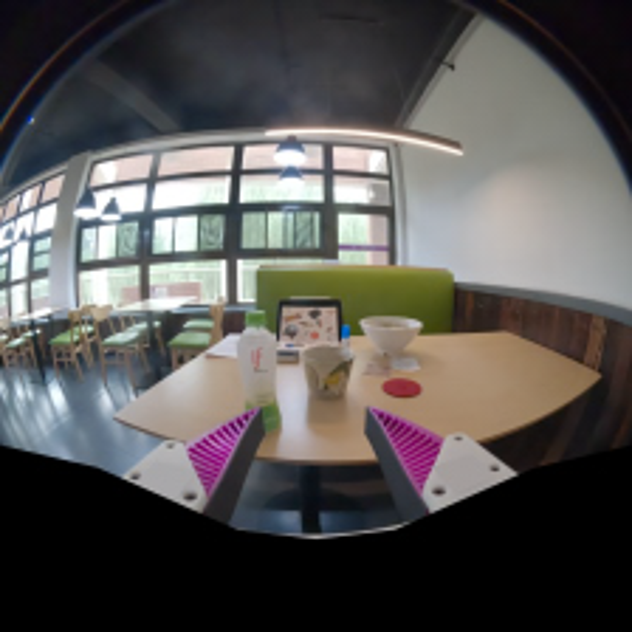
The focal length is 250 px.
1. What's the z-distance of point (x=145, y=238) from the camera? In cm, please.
Measured from the camera, point (x=145, y=238) is 280 centimetres away.
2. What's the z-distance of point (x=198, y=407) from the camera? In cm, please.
Measured from the camera, point (x=198, y=407) is 41 centimetres away.
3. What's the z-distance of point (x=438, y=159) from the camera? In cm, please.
Measured from the camera, point (x=438, y=159) is 189 centimetres away.
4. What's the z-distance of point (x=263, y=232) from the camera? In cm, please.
Measured from the camera, point (x=263, y=232) is 327 centimetres away.
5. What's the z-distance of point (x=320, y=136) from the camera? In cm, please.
Measured from the camera, point (x=320, y=136) is 290 centimetres away.
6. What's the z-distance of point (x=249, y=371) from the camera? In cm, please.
Measured from the camera, point (x=249, y=371) is 35 centimetres away.
